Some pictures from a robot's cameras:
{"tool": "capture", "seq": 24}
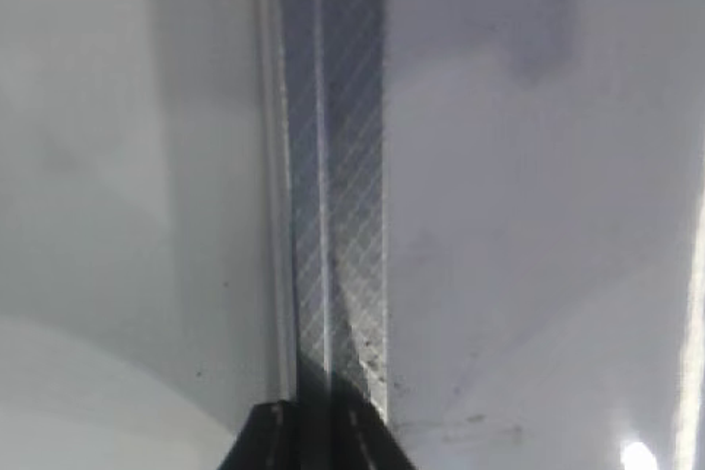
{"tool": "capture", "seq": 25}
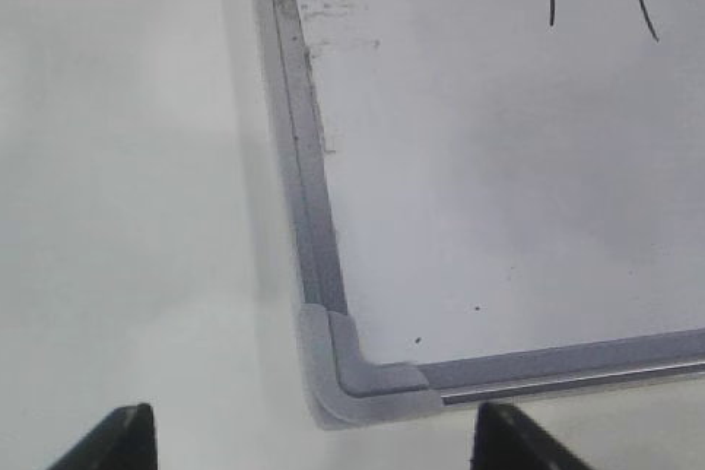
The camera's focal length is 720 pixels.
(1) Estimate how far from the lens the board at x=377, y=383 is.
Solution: 27.2 centimetres
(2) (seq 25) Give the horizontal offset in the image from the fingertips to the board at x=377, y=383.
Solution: 2.6 centimetres right
